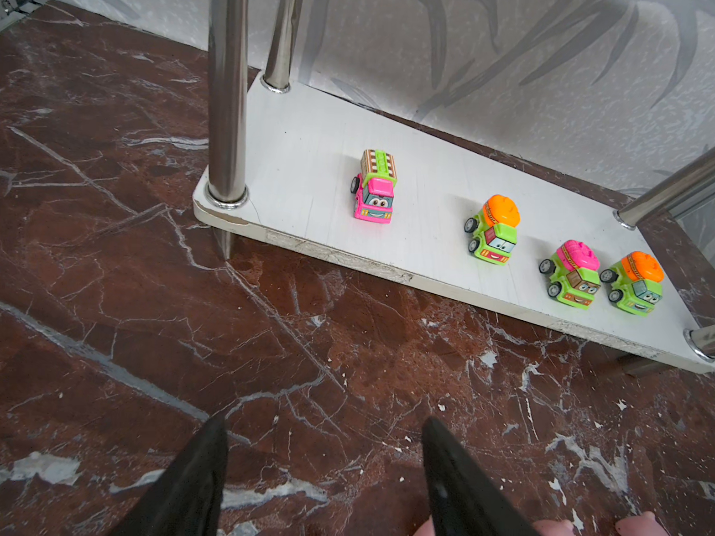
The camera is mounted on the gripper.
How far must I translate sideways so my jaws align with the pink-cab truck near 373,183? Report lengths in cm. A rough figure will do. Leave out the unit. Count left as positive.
-4

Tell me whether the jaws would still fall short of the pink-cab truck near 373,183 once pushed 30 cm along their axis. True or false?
False.

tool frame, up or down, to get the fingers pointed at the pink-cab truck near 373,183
up

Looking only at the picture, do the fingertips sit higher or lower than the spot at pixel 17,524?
Higher.

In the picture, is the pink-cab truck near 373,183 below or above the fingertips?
Above.

